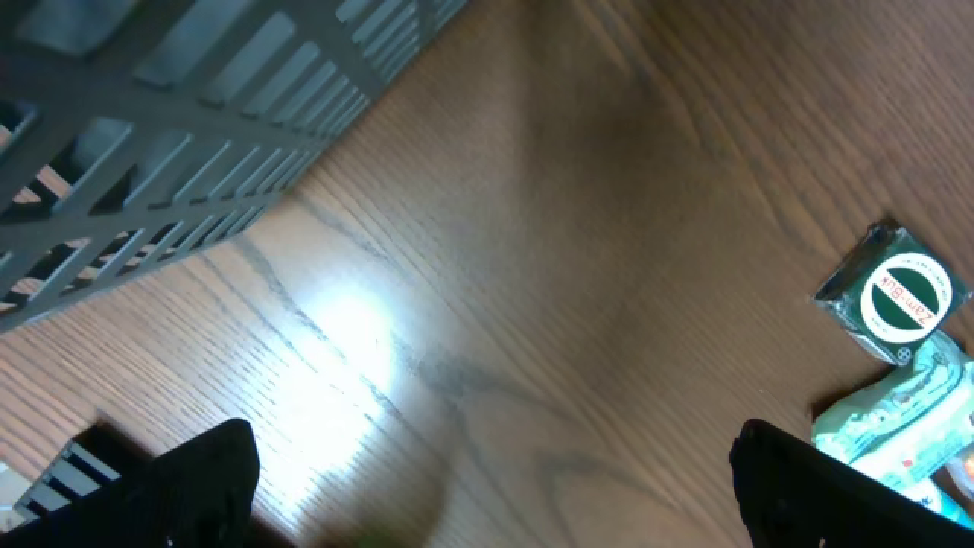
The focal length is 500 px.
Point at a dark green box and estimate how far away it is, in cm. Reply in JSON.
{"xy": [891, 294], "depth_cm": 29.6}
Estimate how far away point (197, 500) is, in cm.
7.7
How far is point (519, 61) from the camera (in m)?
0.290
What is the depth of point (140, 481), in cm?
6.8
